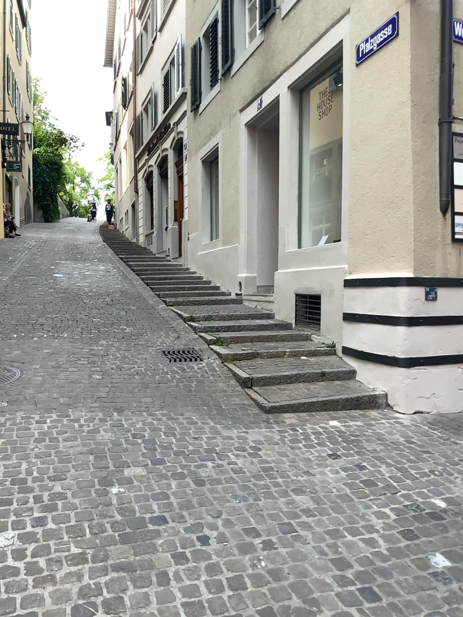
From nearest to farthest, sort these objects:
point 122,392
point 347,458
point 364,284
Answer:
point 347,458
point 122,392
point 364,284

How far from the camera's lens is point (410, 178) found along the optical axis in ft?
15.2

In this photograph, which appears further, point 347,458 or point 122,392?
point 122,392

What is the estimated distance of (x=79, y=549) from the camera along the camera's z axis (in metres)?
2.21

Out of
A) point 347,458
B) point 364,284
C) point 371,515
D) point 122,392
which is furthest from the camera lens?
point 364,284

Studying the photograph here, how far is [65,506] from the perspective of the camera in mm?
2516

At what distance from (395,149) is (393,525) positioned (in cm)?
342

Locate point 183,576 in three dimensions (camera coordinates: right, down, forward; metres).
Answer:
(-0.20, 1.14, 2.12)

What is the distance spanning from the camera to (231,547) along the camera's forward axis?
234 cm

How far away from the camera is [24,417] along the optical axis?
11.5 ft

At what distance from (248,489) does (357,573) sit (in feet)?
2.65

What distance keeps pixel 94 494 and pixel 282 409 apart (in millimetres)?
1992

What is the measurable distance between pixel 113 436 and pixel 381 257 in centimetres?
296

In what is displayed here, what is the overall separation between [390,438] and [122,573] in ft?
7.76

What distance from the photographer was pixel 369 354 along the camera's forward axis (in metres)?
4.74

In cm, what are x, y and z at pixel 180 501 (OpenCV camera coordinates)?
(-26, 104, 267)

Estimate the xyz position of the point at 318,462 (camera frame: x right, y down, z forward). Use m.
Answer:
(0.57, 1.05, 3.32)

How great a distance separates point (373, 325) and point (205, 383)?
1.65 m

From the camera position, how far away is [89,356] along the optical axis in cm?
498

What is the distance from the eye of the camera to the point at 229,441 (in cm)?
354

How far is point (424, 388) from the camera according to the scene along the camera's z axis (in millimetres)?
4527
